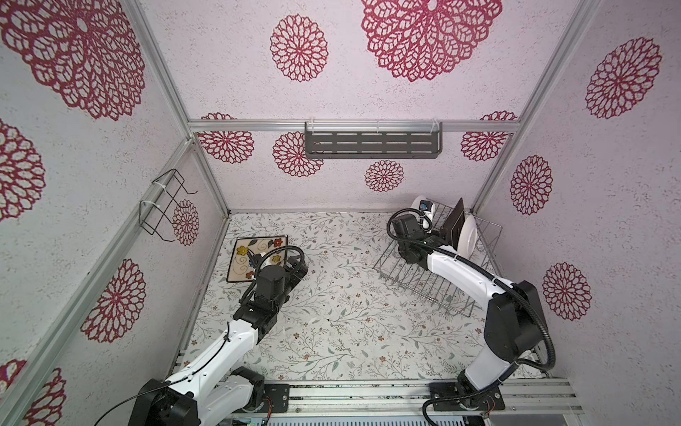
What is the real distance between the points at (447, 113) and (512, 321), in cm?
75.2
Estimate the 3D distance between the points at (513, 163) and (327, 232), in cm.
79.1
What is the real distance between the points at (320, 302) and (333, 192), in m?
0.512
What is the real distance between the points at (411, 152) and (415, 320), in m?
0.593
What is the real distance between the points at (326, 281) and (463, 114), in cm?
77.9
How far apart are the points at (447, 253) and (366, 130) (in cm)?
55.7
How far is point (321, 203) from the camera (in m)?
1.262
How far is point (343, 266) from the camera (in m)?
1.047
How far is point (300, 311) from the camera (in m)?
0.928
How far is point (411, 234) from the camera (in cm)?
69.2
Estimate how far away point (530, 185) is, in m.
0.942
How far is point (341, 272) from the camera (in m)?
1.033
